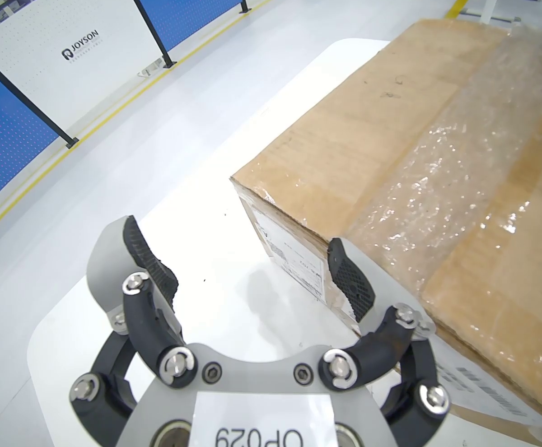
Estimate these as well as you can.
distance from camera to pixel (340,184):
14.2 centimeters
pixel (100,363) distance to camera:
6.6 centimeters
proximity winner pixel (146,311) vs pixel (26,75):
Pixel (146,311)
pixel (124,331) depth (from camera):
6.6 centimeters
